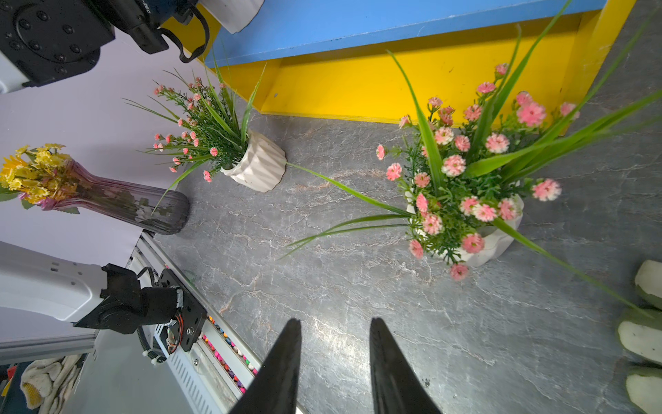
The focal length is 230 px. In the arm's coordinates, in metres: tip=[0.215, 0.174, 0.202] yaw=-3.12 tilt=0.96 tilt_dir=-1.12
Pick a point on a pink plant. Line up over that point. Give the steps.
Pink plant: pixel (545, 190)
Spot straight below the gripper: (424, 314)
Gap right in the image ≈ 0.092 m
Gap up in the image ≈ 0.061 m
Image right, in the arm's axes = (cos(yaw), sin(yaw)) = (cos(-3.12), sin(-3.12)) = (-1.000, -0.022)
Image up, in the arm's axes = (-sin(yaw), cos(yaw)) = (0.022, -1.000)
Move = gap right × image right + gap up × image up = 0.092 × (-1.000, -0.022) + 0.061 × (0.022, -1.000) = (-0.091, -0.063) m
Target = tip + move = (0.215, 0.174) + (-0.091, -0.063) = (0.124, 0.111) m
Distance to move = √((-0.091)² + (-0.063)²) = 0.111 m
Lined up before the move (within 0.02 m)? 0.111 ≥ 0.02, so no
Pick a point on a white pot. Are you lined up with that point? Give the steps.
White pot: pixel (258, 171)
Spot straight below the gripper: (424, 314)
Gap right in the image ≈ -0.229 m
Gap up in the image ≈ 0.198 m
Image right, in the arm's axes = (cos(yaw), sin(yaw)) = (cos(-3.12), sin(-3.12)) = (-1.000, -0.022)
Image up, in the arm's axes = (-sin(yaw), cos(yaw)) = (0.022, -1.000)
Move = gap right × image right + gap up × image up = -0.229 × (-1.000, -0.022) + 0.198 × (0.022, -1.000) = (0.233, -0.193) m
Target = tip + move = (0.215, 0.174) + (0.233, -0.193) = (0.448, -0.019) m
Distance to move = √(0.233² + (-0.193)²) = 0.303 m
Lined up (within 0.02 m)? 0.303 ≥ 0.02, so no
